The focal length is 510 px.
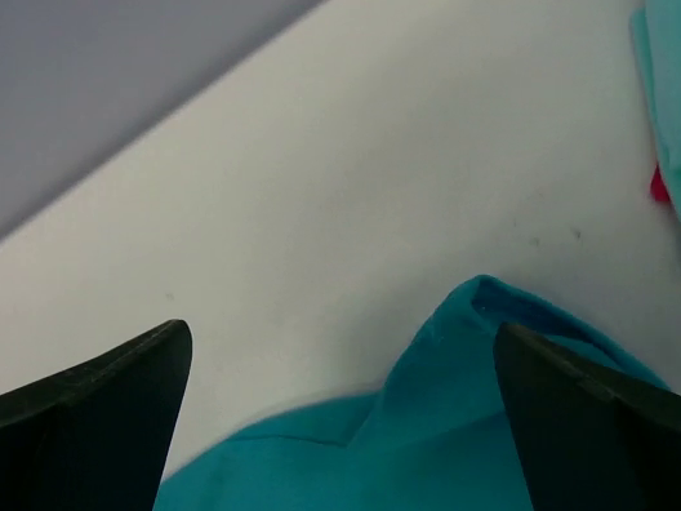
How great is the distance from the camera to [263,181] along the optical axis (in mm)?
259

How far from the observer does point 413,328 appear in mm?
224

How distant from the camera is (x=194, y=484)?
0.774 ft

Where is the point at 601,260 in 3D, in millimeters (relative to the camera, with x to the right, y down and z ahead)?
(108, 2, 208)

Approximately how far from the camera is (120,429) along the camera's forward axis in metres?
0.105

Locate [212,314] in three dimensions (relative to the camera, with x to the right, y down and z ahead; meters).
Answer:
(-0.064, 0.029, 0.253)

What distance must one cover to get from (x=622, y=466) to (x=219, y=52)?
0.256m

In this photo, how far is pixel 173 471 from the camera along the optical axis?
9.56 inches

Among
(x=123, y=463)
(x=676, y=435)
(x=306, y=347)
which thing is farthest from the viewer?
(x=306, y=347)

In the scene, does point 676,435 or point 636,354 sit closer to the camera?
point 676,435

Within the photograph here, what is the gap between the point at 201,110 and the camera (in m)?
0.280

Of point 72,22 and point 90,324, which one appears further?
point 90,324

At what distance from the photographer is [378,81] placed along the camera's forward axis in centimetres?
25.2

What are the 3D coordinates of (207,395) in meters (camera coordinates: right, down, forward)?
(-0.065, 0.068, 0.245)

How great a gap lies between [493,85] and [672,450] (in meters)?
0.201

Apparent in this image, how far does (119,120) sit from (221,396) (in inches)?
6.06

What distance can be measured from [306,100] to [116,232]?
0.126 metres

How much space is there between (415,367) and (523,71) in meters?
0.143

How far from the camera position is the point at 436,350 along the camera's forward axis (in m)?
0.209

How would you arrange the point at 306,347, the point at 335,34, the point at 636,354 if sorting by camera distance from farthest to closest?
the point at 335,34 → the point at 306,347 → the point at 636,354

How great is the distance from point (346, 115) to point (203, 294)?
0.377 feet

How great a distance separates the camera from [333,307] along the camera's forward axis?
0.236m

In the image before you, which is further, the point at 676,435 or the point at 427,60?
the point at 427,60
